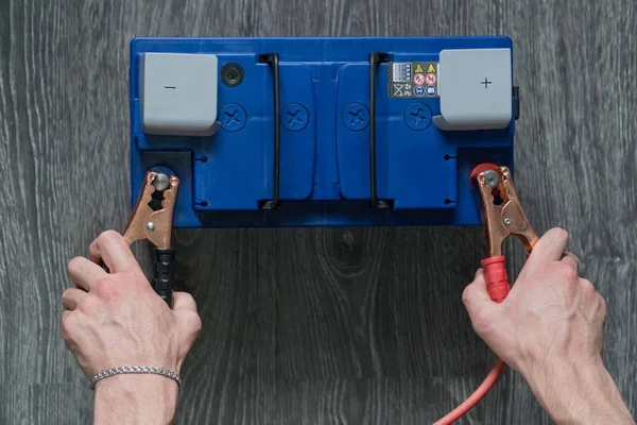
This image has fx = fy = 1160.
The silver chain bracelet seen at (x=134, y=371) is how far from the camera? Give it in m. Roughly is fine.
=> 0.97
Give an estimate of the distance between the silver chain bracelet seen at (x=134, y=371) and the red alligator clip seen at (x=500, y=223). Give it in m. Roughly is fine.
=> 0.36
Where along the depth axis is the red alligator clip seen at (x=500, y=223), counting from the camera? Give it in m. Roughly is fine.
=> 1.06
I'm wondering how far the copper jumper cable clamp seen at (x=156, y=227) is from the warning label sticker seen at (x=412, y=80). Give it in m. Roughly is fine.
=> 0.27
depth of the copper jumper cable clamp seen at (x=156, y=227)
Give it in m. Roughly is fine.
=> 1.06
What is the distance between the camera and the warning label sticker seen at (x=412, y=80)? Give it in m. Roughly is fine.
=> 1.07
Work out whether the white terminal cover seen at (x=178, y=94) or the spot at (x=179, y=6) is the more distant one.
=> spot at (x=179, y=6)
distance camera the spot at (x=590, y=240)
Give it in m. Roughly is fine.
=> 1.24
